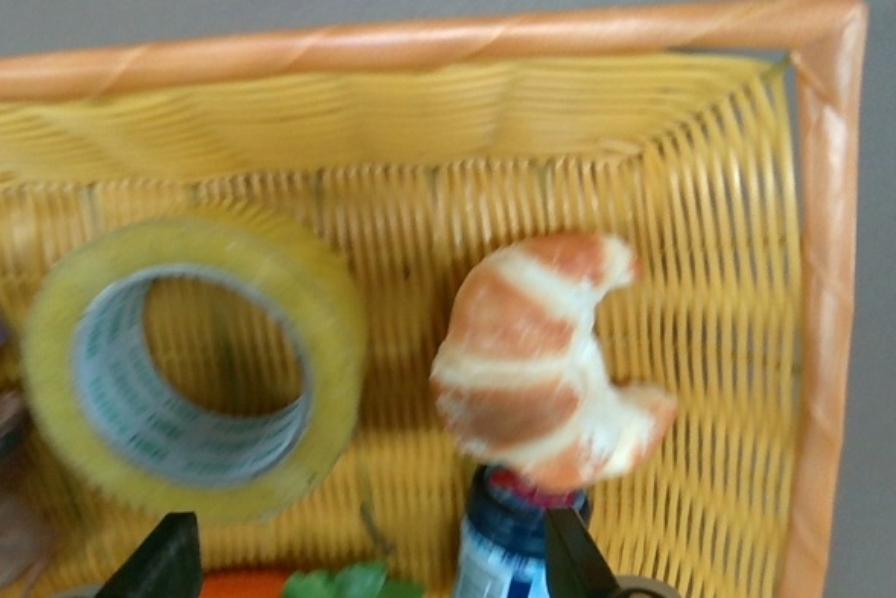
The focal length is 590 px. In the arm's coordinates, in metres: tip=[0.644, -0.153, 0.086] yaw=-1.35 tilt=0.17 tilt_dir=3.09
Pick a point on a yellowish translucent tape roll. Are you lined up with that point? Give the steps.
Yellowish translucent tape roll: pixel (168, 454)
Going straight down, the gripper lands at: (393, 392)
Offset right in the picture ≈ -0.083 m
Offset up in the picture ≈ -0.012 m
Picture right, in the arm's axes = (cos(yaw), sin(yaw)) = (cos(-1.35), sin(-1.35)) = (0.219, -0.976)
Picture up, in the arm's axes = (-sin(yaw), cos(yaw)) = (0.976, 0.219)
Move = offset right × picture right + offset up × picture up = -0.083 × (0.219, -0.976) + (-0.012) × (0.976, 0.219) = (-0.030, 0.078) m
Target = tip + move = (0.644, -0.153) + (-0.030, 0.078) = (0.614, -0.075) m
Distance to move = √((-0.030)² + 0.078²) = 0.084 m
Lined up (within 0.02 m)? 0.084 ≥ 0.02, so no
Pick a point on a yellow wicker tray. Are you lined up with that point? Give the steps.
Yellow wicker tray: pixel (428, 145)
Going straight down, the gripper lands at: (393, 392)
Offset right in the picture ≈ 0.015 m
Offset up in the picture ≈ 0.098 m
Picture right, in the arm's axes = (cos(yaw), sin(yaw)) = (cos(-1.35), sin(-1.35)) = (0.219, -0.976)
Picture up, in the arm's axes = (-sin(yaw), cos(yaw)) = (0.976, 0.219)
Move = offset right × picture right + offset up × picture up = 0.015 × (0.219, -0.976) + 0.098 × (0.976, 0.219) = (0.099, 0.007) m
Target = tip + move = (0.644, -0.153) + (0.099, 0.007) = (0.743, -0.146) m
Distance to move = √(0.099² + 0.007²) = 0.099 m
Lined up (within 0.02 m)? 0.099 ≥ 0.02, so no
